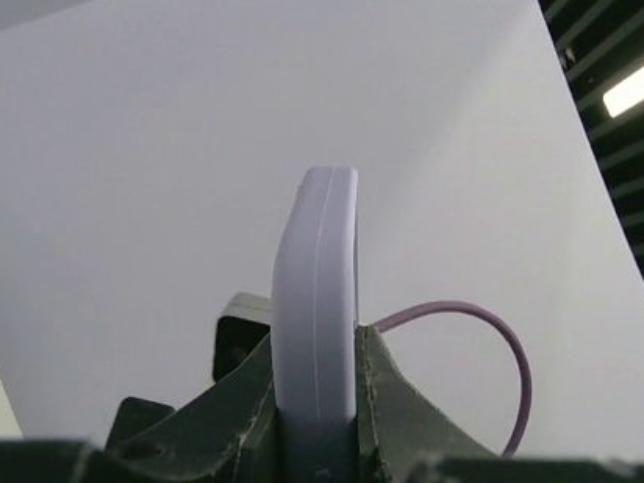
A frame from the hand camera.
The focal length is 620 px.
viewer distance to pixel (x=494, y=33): 97.4 cm
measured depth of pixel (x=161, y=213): 87.9 cm
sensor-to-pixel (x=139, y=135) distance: 89.3 cm
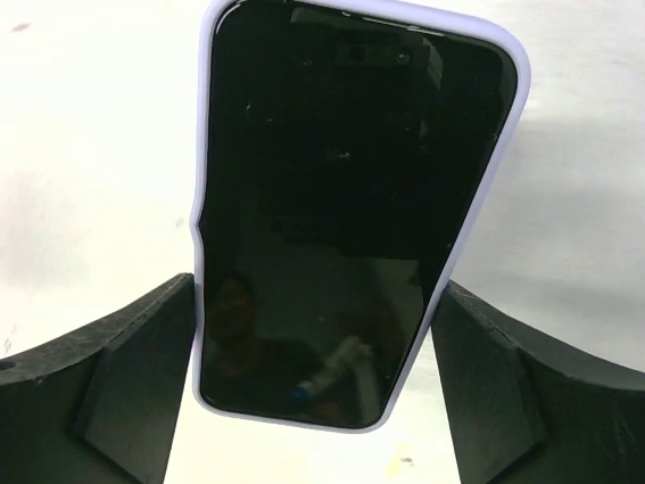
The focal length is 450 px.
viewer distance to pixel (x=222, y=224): 12.1 cm
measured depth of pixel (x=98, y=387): 8.0 cm
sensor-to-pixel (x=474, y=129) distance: 10.3 cm
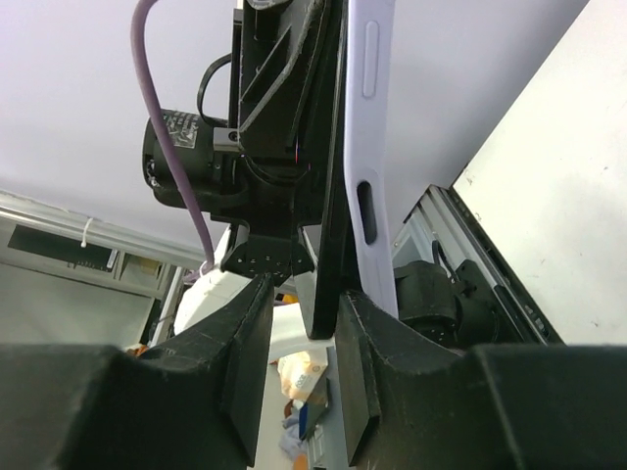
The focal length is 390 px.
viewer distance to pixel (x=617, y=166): 38.4 cm
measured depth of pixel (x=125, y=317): 284.3 cm
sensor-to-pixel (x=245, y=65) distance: 18.4 cm
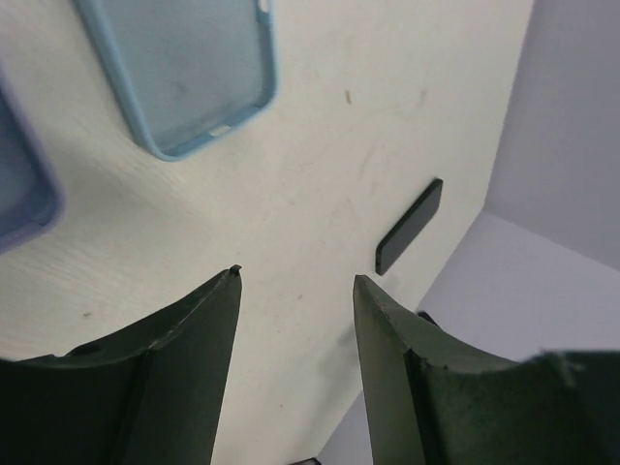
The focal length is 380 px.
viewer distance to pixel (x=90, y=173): 15.2 cm
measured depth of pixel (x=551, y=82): 57.4 cm
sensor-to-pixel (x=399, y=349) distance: 7.7 cm
